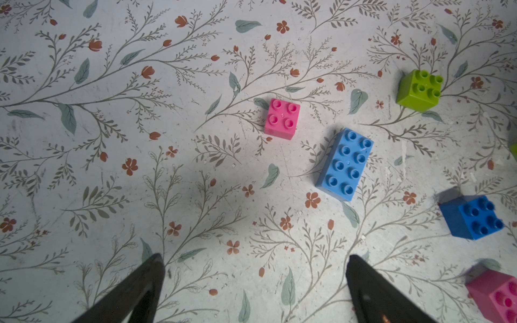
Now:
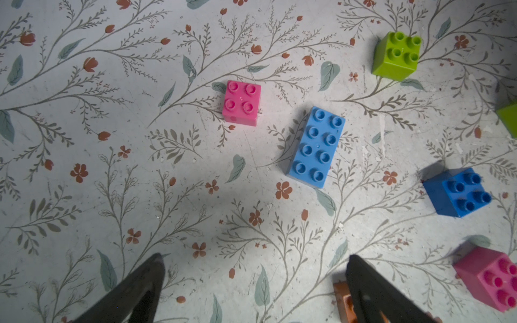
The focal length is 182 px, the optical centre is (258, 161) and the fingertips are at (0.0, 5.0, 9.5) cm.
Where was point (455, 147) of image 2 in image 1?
[469, 176]
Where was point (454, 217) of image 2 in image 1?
[467, 240]
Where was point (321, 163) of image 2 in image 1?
[351, 178]
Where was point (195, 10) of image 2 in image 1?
[243, 33]
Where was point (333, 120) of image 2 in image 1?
[363, 141]
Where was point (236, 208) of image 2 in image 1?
[268, 212]
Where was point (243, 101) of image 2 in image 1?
[284, 117]
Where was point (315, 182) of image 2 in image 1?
[345, 195]
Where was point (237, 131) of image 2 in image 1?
[273, 143]
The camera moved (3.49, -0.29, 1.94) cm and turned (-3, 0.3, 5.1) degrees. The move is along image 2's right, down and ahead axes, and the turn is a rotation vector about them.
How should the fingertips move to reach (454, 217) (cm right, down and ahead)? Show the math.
Same point in image 1: (467, 240)
Lens distortion: small
Without the rotation = (467, 240) rotated by (3, -0.3, -5.1) degrees = (467, 210)
Parallax in x = 467 - 454 = 13 px
Pixels from centre = 467 - 258 = 209 px
Depth = (focal length × move right - pixels from centre × move ahead) / parallax = (182 × 3.49 - 209 × 1.94) / 13 = (635.18 - 405.46) / 13 = 229.72 / 13 = 17.7 cm
Right of the camera ≈ 19.1 cm
Down from the camera ≈ 5.1 cm
From the fingertips = (right, down, depth) - fingertips = (19.1, 5.1, 17.7) - (0.0, 5.0, 9.5) = (19.1, 0.1, 8.2) cm
Between the fingers? no
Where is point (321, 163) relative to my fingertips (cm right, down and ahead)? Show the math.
Same point in image 1: (351, 178)
Lens distortion: small
Without the rotation = (351, 178) rotated by (3, -0.3, -5.1) degrees = (350, 160)
Parallax in x = 350 - 321 = 29 px
Pixels from centre = 350 - 258 = 92 px
Depth = (focal length × move right - pixels from centre × move ahead) / parallax = (182 × 3.49 - 92 × 1.94) / 29 = (635.18 - 178.48) / 29 = 456.7 / 29 = 15.7 cm
Right of the camera = (x - centre x) × depth / focal length = (321 - 258) × 15.7 / 182 = 5.4 cm
Down from the camera = (y - centre y) × depth / focal length = (163 - 161) × 15.7 / 182 = 0.2 cm
From the fingertips = (right, down, depth) - fingertips = (5.4, 0.2, 15.7) - (0.0, 5.0, 9.5) = (5.4, -4.8, 6.2) cm
Between the fingers? no
